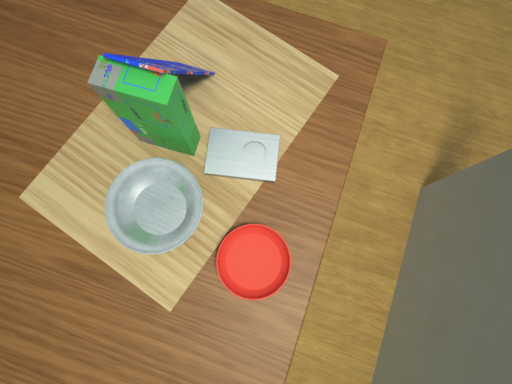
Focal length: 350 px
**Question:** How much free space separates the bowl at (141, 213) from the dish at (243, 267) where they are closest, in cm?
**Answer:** roughly 4 centimetres

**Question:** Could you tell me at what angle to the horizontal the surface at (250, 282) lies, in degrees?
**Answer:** roughly 0 degrees

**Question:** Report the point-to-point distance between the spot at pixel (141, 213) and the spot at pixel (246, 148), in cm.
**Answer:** roughly 17 centimetres

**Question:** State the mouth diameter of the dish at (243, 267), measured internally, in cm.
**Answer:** roughly 9 centimetres

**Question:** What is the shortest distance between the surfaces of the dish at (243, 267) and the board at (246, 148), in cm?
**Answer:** roughly 7 centimetres

